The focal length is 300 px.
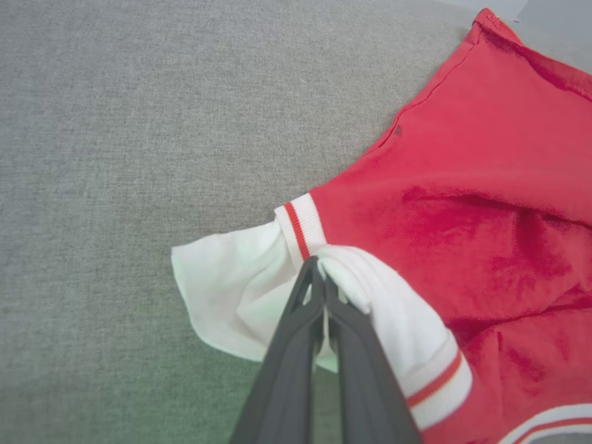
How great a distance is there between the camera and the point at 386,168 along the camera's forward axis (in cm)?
16.7

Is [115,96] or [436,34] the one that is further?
[436,34]

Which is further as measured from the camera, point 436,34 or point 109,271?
point 436,34

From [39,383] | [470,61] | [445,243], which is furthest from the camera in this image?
[470,61]

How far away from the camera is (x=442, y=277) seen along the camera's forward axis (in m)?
0.15

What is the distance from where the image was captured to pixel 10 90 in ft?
0.53

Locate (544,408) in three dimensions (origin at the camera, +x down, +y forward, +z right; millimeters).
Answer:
(88, 127, 116)

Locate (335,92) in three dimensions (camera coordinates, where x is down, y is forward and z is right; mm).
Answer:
(-86, 196, 26)

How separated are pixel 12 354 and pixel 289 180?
136mm

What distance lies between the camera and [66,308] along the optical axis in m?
0.13

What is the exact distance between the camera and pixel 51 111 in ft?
0.53

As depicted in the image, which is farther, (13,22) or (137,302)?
(13,22)

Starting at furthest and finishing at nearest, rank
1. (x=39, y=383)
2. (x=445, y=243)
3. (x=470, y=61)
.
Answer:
(x=470, y=61) > (x=445, y=243) > (x=39, y=383)

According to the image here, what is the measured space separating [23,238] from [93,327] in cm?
4.9

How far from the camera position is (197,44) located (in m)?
0.19

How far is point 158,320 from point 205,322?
0.02 meters

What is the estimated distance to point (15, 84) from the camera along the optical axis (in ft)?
0.54

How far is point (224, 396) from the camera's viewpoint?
0.416 feet

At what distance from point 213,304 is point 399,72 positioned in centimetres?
20.0

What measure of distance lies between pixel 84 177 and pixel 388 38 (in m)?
0.22

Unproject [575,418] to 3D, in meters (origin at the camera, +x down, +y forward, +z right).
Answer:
(0.095, 0.126, 0.133)

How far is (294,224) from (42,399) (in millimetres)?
117

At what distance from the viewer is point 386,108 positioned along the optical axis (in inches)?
7.75
